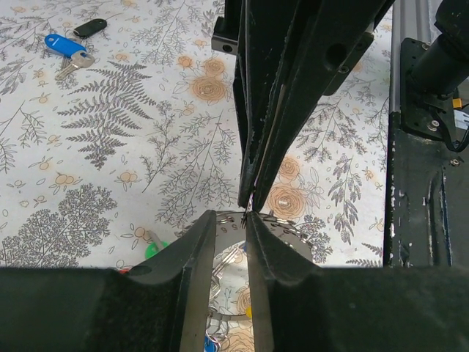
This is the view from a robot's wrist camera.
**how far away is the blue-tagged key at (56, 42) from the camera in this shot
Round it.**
14 inches.

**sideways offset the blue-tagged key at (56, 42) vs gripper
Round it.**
8 inches left.

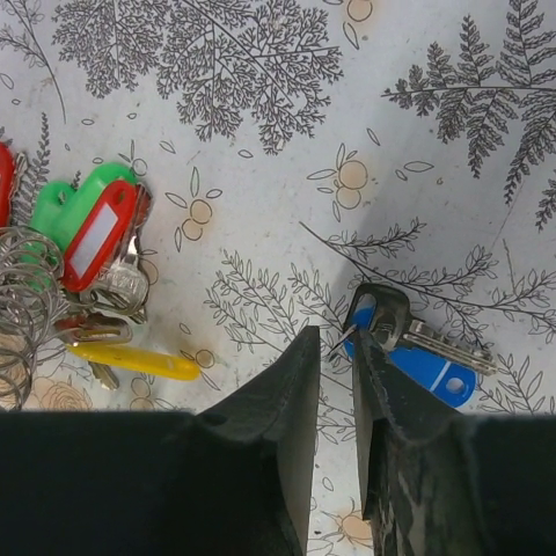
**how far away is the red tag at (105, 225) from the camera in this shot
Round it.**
7 inches.

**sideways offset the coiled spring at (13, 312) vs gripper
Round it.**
4 inches left.

